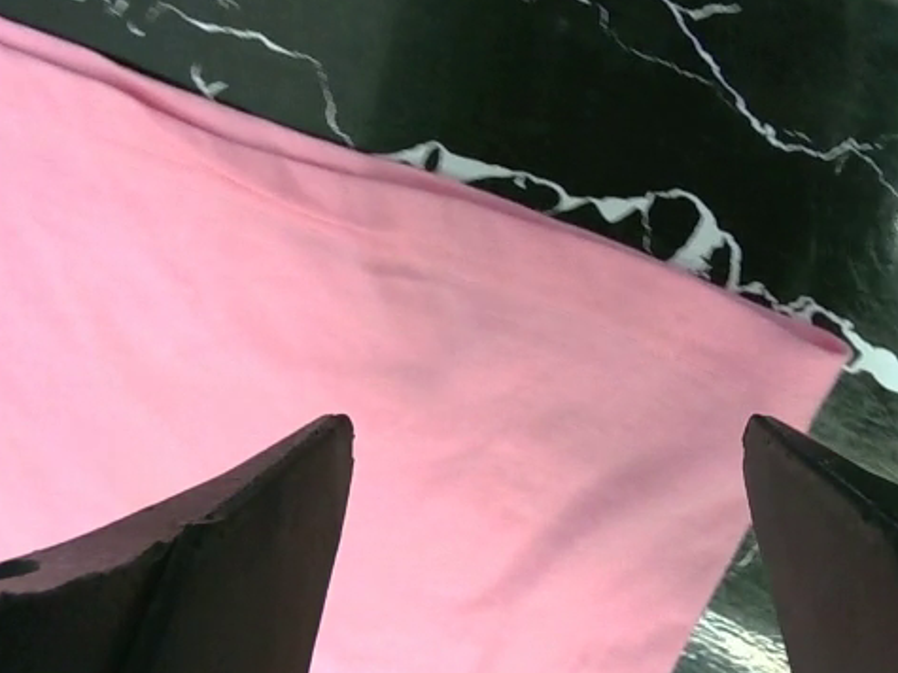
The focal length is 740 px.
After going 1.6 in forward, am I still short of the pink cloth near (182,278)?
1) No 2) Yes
2) Yes
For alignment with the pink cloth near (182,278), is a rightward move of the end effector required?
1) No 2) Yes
1) No
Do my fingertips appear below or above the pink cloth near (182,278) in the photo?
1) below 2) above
1) below
